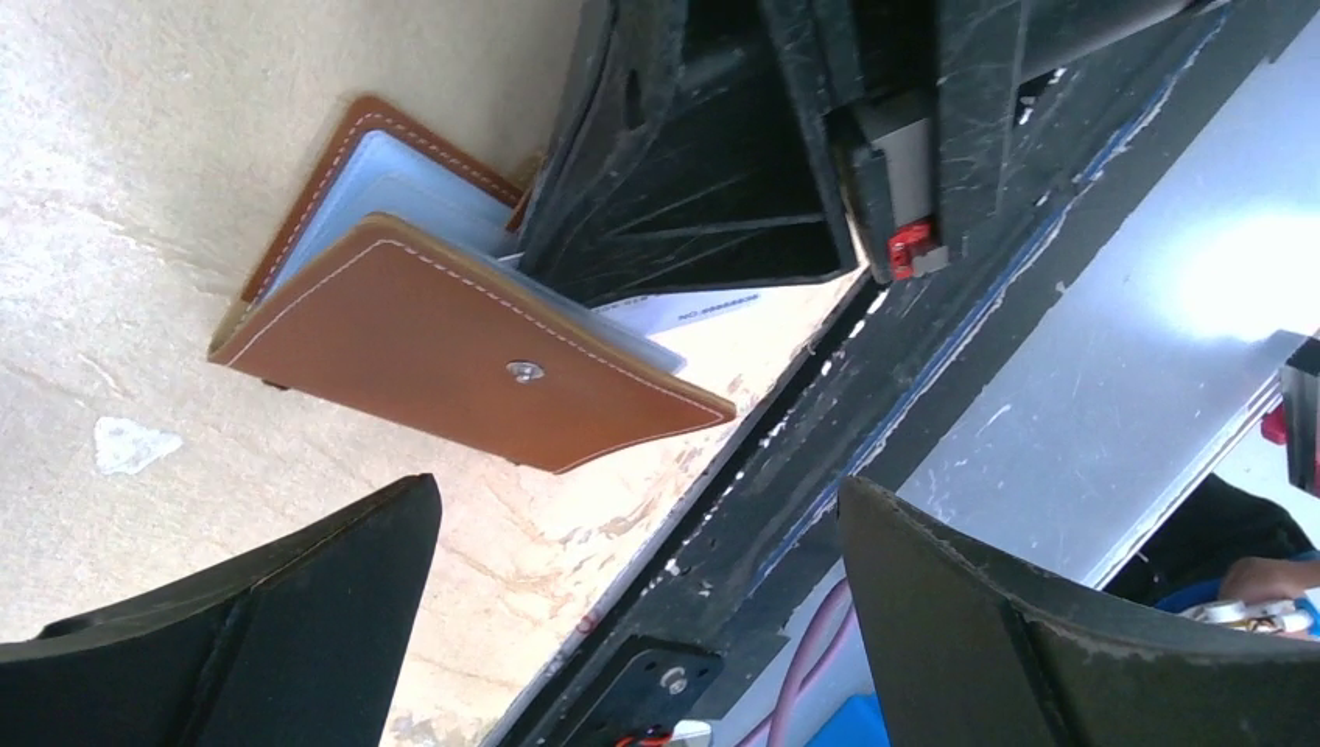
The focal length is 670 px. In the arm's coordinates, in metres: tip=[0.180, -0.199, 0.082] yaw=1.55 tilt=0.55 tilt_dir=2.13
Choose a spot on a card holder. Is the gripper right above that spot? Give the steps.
Card holder: pixel (400, 330)
Going straight down, the gripper lands at: (576, 408)
Error right in the image ≈ -0.039 m
Error up in the image ≈ 0.030 m
Image right, in the arm's axes = (cos(yaw), sin(yaw)) = (cos(1.55), sin(1.55)) = (0.021, 1.000)
Image up, in the arm's axes = (-sin(yaw), cos(yaw)) = (-1.000, 0.021)
Move = error right * image right + error up * image up = -0.039 * (0.021, 1.000) + 0.030 * (-1.000, 0.021) = (-0.031, -0.038) m
Goal = tip + move = (0.180, -0.199) + (-0.031, -0.038) = (0.149, -0.237) m
Distance to move = sqrt((-0.031)^2 + (-0.038)^2) = 0.049 m
Lined up (within 0.02 m)? 0.049 >= 0.02, so no
